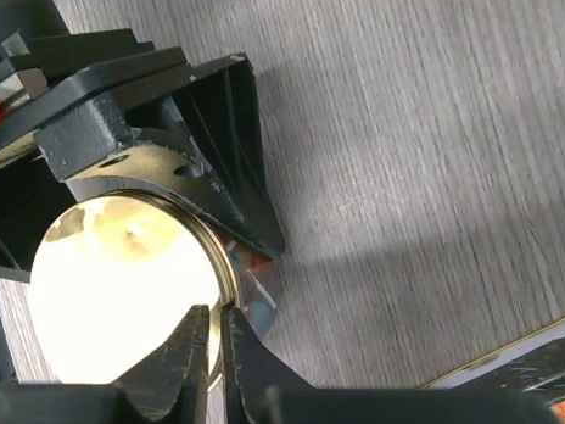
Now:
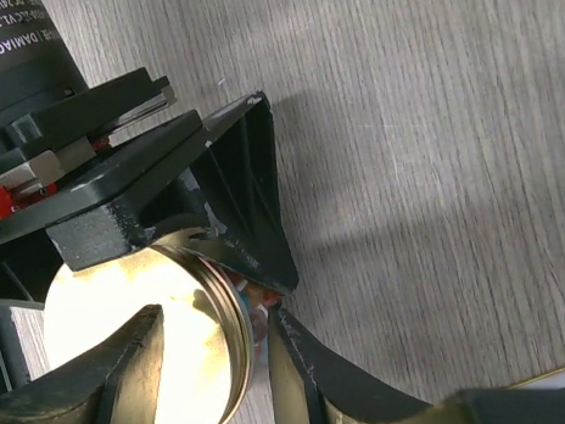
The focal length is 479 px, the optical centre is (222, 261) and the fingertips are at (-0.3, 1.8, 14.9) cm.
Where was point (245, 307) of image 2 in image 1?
[234, 266]
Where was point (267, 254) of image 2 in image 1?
[253, 214]
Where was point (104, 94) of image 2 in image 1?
[90, 40]
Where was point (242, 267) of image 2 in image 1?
[229, 220]
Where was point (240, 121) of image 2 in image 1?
[223, 71]
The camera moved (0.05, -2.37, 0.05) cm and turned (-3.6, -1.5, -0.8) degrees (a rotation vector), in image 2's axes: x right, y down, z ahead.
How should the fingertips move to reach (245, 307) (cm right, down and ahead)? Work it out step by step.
In image 1: (234, 266)
Lens distortion: small
Without the rotation = (234, 266) rotated by (3.6, 1.5, 0.8) degrees = (247, 236)
Disparity in y = 236 - 307 = -71 px
Pixels from centre = 236 - 261 = -25 px
Depth = (focal length · move down - pixels from centre · move ahead) / disparity = (479 · (-2.37) - (-25) · 0.05) / (-71) = (-1135.23 - (-1.25)) / (-71) = -1133.98 / (-71) = 16.0 cm
Right of the camera = (x - centre x) · depth / focal length = (245 - 222) · 16.0 / 479 = 0.8 cm
Down from the camera = (y - centre y) · depth / focal length = (307 - 261) · 16.0 / 479 = 1.5 cm
Offset = (right, down, depth) - fingertips = (0.8, 1.5, 16.0) - (-0.3, 1.8, 14.9) = (1.1, -0.3, 1.1) cm
Would the fingertips close on that exact spot? maybe
